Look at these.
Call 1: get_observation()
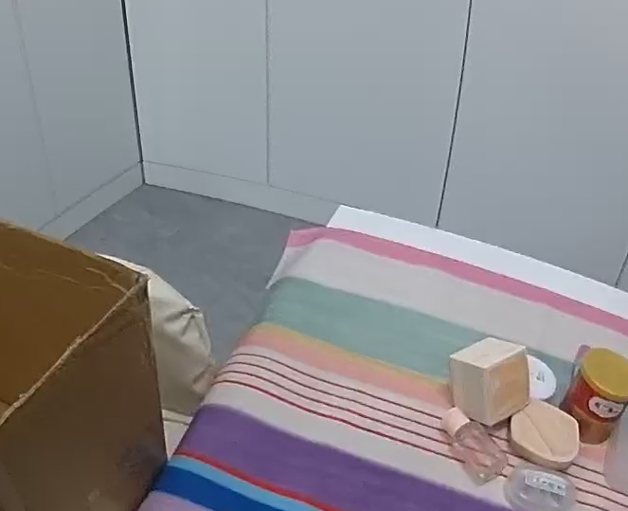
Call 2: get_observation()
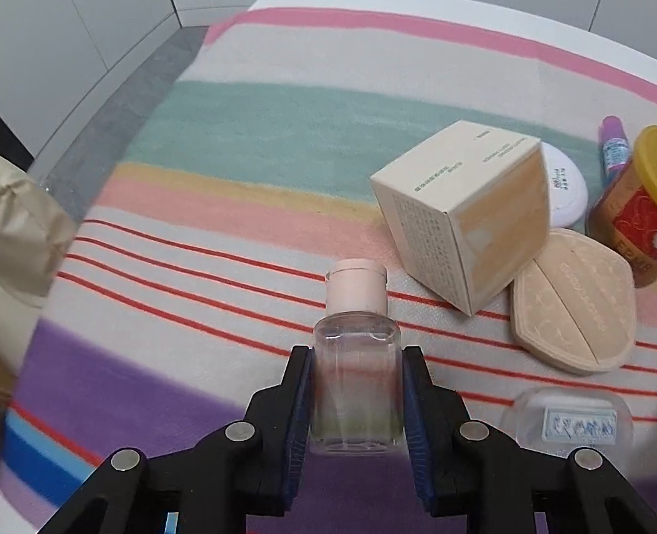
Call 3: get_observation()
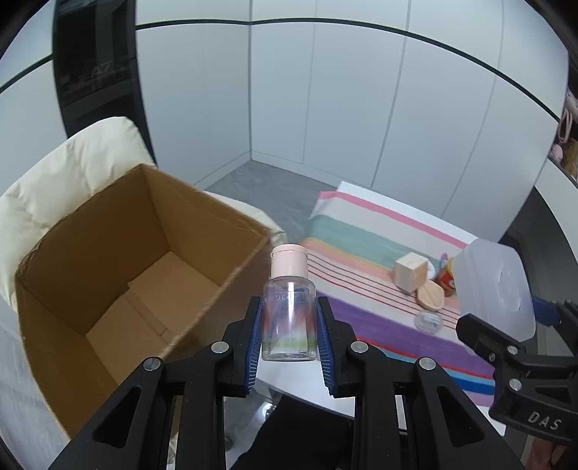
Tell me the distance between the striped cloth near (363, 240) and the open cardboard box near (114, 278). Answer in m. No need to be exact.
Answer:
0.5
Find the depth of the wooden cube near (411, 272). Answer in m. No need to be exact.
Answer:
0.3
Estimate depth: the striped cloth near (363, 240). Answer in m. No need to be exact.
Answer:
0.5
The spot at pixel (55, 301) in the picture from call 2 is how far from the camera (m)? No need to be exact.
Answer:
0.2
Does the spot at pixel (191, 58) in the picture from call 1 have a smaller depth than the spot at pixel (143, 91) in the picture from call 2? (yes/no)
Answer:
No
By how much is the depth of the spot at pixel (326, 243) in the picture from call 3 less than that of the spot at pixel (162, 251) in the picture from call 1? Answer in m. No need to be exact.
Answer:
1.0
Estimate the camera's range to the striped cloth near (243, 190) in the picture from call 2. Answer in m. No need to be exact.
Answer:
0.2
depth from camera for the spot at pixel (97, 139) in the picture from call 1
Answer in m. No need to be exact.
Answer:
1.5
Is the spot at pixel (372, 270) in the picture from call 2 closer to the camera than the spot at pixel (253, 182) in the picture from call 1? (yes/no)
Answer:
Yes
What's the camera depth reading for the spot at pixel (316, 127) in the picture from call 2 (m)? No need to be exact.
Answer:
0.2
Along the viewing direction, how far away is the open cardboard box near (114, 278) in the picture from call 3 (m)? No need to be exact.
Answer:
0.3
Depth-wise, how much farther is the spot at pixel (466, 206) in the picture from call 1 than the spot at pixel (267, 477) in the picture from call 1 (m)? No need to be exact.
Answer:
1.0
